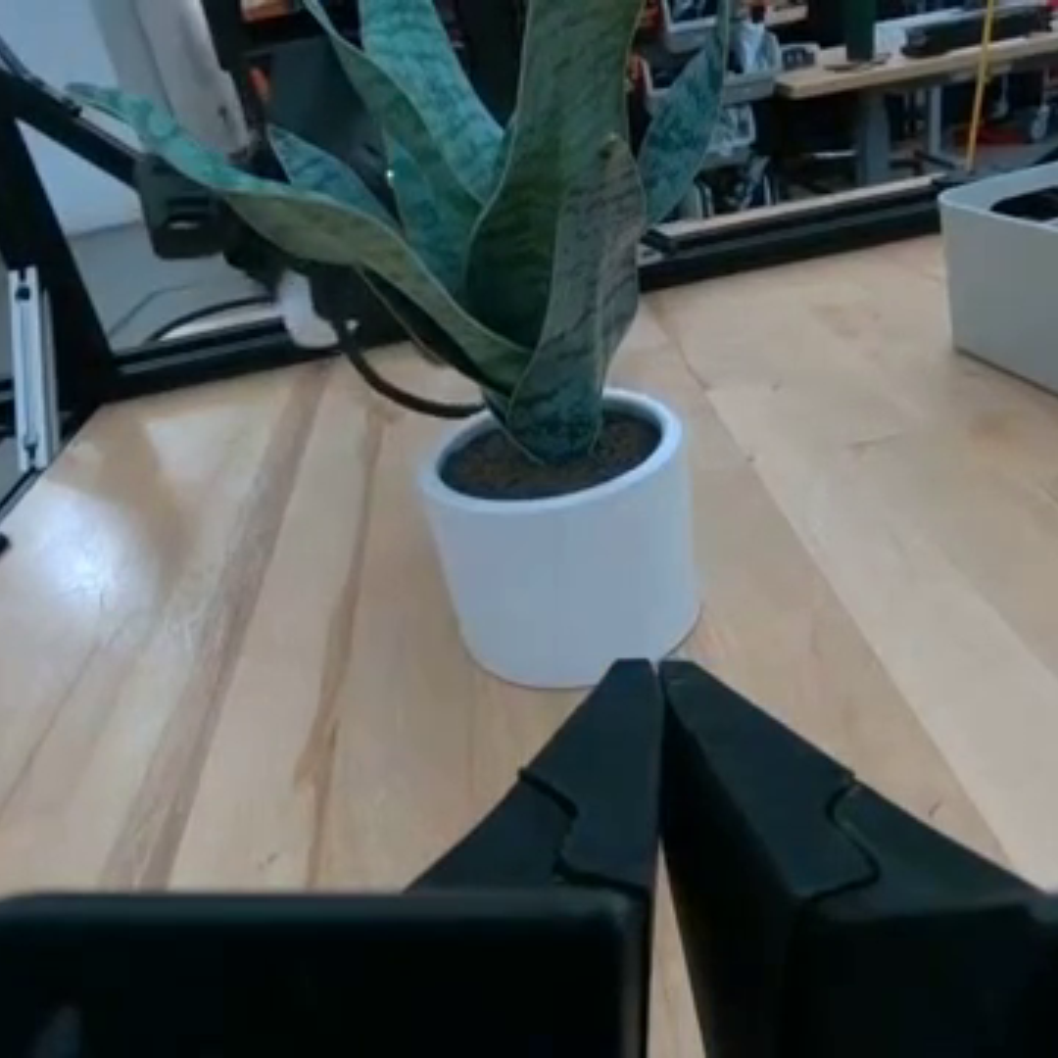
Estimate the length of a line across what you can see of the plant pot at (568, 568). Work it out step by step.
Real size ≈ 8.9 cm
Opposite edges: (444, 567), (693, 521)
Size in the image = √((693 − 444)² + (567 − 521)²) = 253 px
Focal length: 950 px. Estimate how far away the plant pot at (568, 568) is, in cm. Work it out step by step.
Depth = focal length × real size / size in the image = 950 × 8.9 / 253 = 33.4 cm
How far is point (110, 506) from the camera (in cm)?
55.8
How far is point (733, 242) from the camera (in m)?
0.739
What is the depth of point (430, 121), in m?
0.293
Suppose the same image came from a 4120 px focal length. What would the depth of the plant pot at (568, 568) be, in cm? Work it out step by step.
Depth = focal length × real size / size in the image = 4120 × 8.9 / 253 = 144.9 cm
